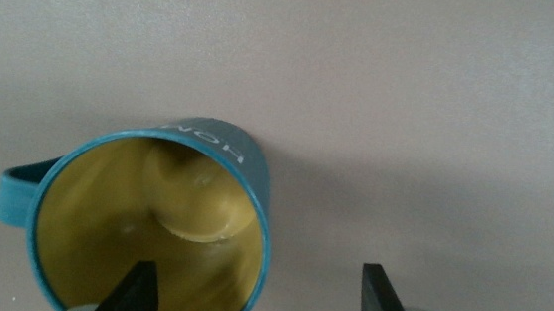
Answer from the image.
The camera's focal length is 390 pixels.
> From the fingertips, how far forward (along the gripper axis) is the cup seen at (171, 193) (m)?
Approx. 0.068 m
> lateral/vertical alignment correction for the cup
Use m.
Left by 0.058 m and up by 0.017 m
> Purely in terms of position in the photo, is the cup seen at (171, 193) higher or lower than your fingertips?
Higher
